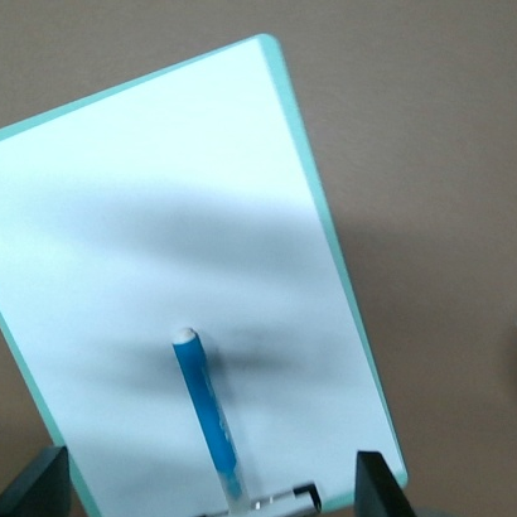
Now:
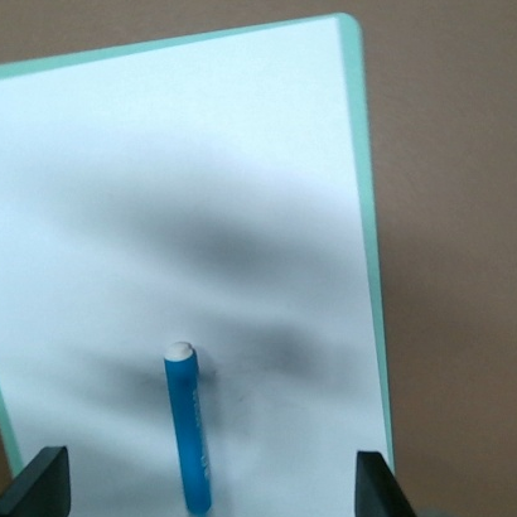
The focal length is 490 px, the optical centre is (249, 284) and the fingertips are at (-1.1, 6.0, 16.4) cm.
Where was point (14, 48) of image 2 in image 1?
[5, 115]
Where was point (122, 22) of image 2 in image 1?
[87, 76]
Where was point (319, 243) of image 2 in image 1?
[287, 240]
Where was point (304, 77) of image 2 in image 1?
[242, 94]
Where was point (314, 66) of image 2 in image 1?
[248, 82]
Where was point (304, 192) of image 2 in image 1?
[265, 197]
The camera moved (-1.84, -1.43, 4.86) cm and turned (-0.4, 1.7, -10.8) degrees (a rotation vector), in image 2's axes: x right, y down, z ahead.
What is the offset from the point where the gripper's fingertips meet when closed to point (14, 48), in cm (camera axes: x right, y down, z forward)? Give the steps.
Same point in image 1: (5, 115)
Lens distortion: small
With the camera's turn undone = (5, 115) rotated by (0.4, -1.7, 10.8) degrees = (23, 64)
Disparity in y = 64 - 48 = 16 px
Pixels from centre = 64 - 284 = -220 px
Depth = (focal length × move down - pixels from centre × move ahead) / disparity = (490 × (-1.43) - (-220) × 4.86) / 16 = (-700.7 - (-1069.2)) / 16 = 368.5 / 16 = 23.0 cm
Right of the camera ≈ -11.2 cm
Down from the camera ≈ -11.3 cm
Offset = (right, down, depth) - fingertips = (-11.2, -11.3, 23.0) - (-1.1, 6.0, 16.4) = (-10.1, -17.3, 6.6) cm
If I closed now, would that point be between the fingertips? no
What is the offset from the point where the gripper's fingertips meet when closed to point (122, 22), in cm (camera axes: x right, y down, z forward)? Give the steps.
Same point in image 1: (87, 76)
Lens distortion: small, but the shift is too small to rely on once the turn is undone
Estimated depth ≈ 23.1 cm
Right of the camera = (x - centre x) × depth / focal length = (122 - 249) × 23.1 / 490 = -6.0 cm
Down from the camera = (y - centre y) × depth / focal length = (22 - 284) × 23.1 / 490 = -12.4 cm
Offset = (right, down, depth) - fingertips = (-6.0, -12.4, 23.1) - (-1.1, 6.0, 16.4) = (-4.9, -18.4, 6.7) cm
If I closed now, would that point be between the fingertips? no
